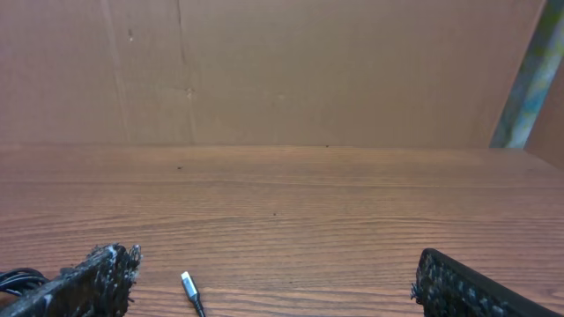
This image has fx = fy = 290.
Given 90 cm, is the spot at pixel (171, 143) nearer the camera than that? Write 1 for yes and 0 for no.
1
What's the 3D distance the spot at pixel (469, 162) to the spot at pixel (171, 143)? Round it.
approximately 63 cm
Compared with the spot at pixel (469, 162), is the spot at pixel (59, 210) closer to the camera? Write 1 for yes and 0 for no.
1
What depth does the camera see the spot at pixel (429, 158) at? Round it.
approximately 58 cm
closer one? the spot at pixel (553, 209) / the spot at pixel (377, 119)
the spot at pixel (553, 209)
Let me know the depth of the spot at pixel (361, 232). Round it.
approximately 38 cm
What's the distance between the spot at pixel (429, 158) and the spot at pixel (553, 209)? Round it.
approximately 20 cm
